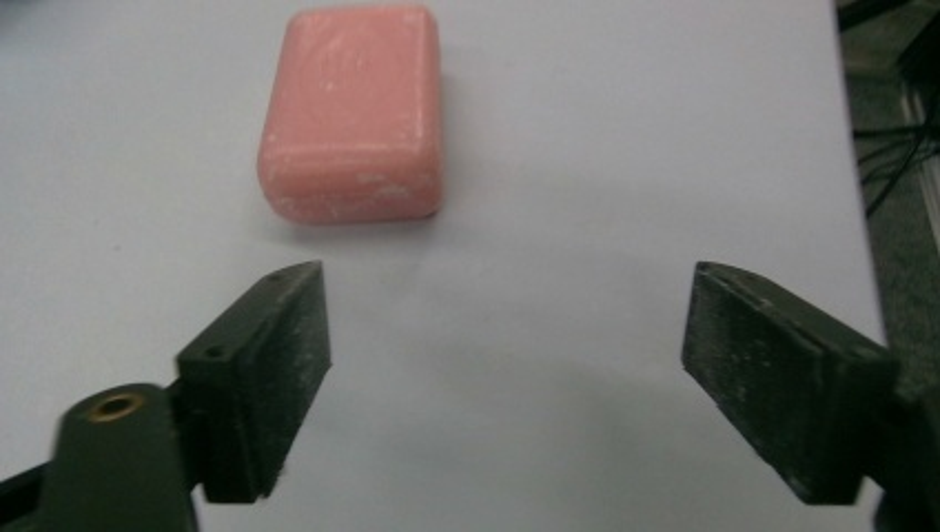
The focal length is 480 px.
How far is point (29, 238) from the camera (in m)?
0.158
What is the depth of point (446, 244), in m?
0.146
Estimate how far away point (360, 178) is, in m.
0.135
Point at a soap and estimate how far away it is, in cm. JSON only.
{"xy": [355, 109], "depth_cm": 14.0}
